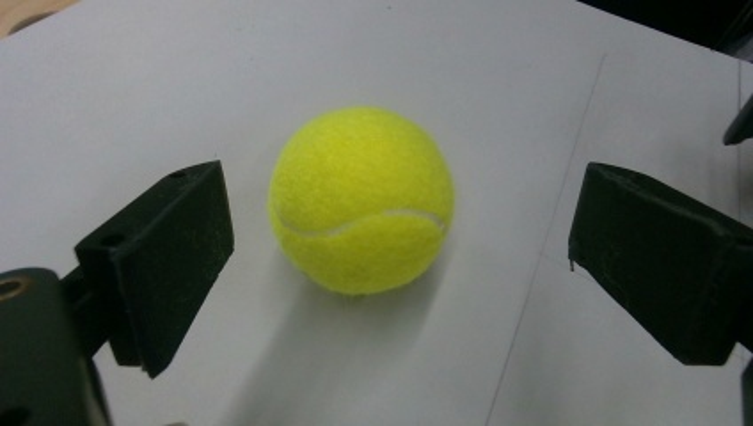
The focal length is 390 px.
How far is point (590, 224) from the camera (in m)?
0.087
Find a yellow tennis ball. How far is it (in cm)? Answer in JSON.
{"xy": [361, 201], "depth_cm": 11.2}
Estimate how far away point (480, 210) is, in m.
0.190
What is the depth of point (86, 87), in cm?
19.8
